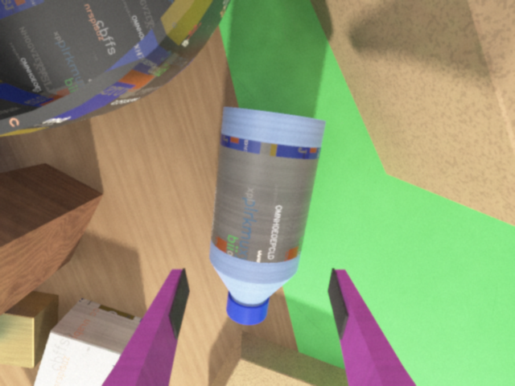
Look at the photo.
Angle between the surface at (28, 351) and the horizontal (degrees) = 1
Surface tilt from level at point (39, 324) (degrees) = 90
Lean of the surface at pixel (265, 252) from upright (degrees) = 84
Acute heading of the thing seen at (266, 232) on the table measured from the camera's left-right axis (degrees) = 82
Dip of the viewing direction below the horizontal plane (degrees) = 75
